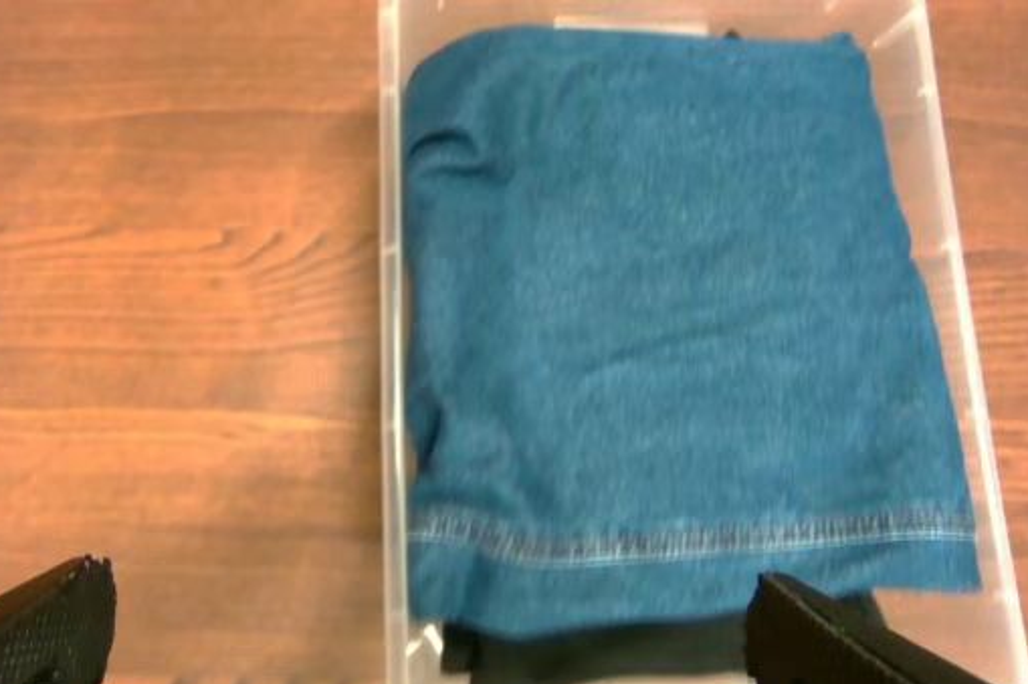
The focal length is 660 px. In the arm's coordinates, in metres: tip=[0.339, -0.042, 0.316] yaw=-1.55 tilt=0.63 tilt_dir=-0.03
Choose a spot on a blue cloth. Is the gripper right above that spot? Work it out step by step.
Blue cloth: at (665, 321)
Spot straight below the gripper: (404, 520)
Error right in the picture ≈ 0.124 m
Error up in the picture ≈ 0.093 m
Picture right, in the arm's axes = (cos(yaw), sin(yaw)) = (cos(-1.55), sin(-1.55)) = (0.021, -1.000)
Picture up, in the arm's axes = (-sin(yaw), cos(yaw)) = (1.000, 0.021)
Move = error right × picture right + error up × picture up = 0.124 × (0.021, -1.000) + 0.093 × (1.000, 0.021) = (0.096, -0.122) m
New position = tip + move = (0.339, -0.042) + (0.096, -0.122) = (0.435, -0.164) m
Length of the move = √(0.096² + (-0.122)²) = 0.155 m
Lined up (within 0.02 m)? 0.155 ≥ 0.02, so no
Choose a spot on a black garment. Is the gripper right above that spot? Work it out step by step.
Black garment: at (627, 650)
Spot straight below the gripper: (404, 520)
Error right in the picture ≈ 0.111 m
Error up in the picture ≈ -0.064 m
Picture right, in the arm's axes = (cos(yaw), sin(yaw)) = (cos(-1.55), sin(-1.55)) = (0.021, -1.000)
Picture up, in the arm's axes = (-sin(yaw), cos(yaw)) = (1.000, 0.021)
Move = error right × picture right + error up × picture up = 0.111 × (0.021, -1.000) + (-0.064) × (1.000, 0.021) = (-0.062, -0.112) m
New position = tip + move = (0.339, -0.042) + (-0.062, -0.112) = (0.277, -0.154) m
Length of the move = √((-0.062)² + (-0.112)²) = 0.128 m
Lined up (within 0.02 m)? 0.128 ≥ 0.02, so no
